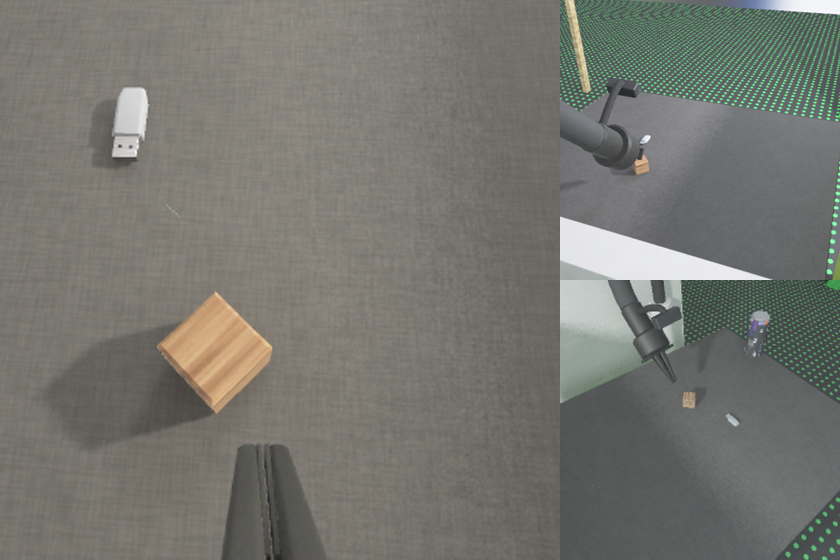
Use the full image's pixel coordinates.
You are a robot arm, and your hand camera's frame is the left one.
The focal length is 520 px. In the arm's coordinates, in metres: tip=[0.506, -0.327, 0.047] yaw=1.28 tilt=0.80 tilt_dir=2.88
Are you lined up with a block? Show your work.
Block: pixel (215, 352)
Going straight down, the gripper lands at: (256, 455)
Offset right in the image ≈ -0.016 m
Offset up in the image ≈ 0.035 m
Image right, in the arm's axes = (cos(yaw), sin(yaw)) = (cos(1.28), sin(1.28)) = (0.287, 0.958)
Image up, in the arm's axes = (-sin(yaw), cos(yaw)) = (-0.958, 0.287)
Move = offset right · image right + offset up · image up = -0.016 · (0.287, 0.958) + 0.035 · (-0.958, 0.287) = (-0.038, -0.005) m
New position = tip + move = (0.506, -0.327) + (-0.038, -0.005) = (0.468, -0.332) m
Distance to move = √((-0.038)² + (-0.005)²) = 0.038 m
Lined up (within 0.02 m)? 0.038 ≥ 0.02, so no
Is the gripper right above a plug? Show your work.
Plug: pixel (130, 124)
Going straight down, the gripper lands at: (256, 455)
Offset right in the image ≈ -0.058 m
Offset up in the image ≈ 0.153 m
Image right, in the arm's axes = (cos(yaw), sin(yaw)) = (cos(1.28), sin(1.28)) = (0.287, 0.958)
Image up, in the arm's axes = (-sin(yaw), cos(yaw)) = (-0.958, 0.287)
Move = offset right · image right + offset up · image up = -0.058 · (0.287, 0.958) + 0.153 · (-0.958, 0.287) = (-0.163, -0.012) m
New position = tip + move = (0.506, -0.327) + (-0.163, -0.012) = (0.343, -0.339) m
Distance to move = √((-0.163)² + (-0.012)²) = 0.163 m
Lined up (within 0.02 m)? 0.163 ≥ 0.02, so no
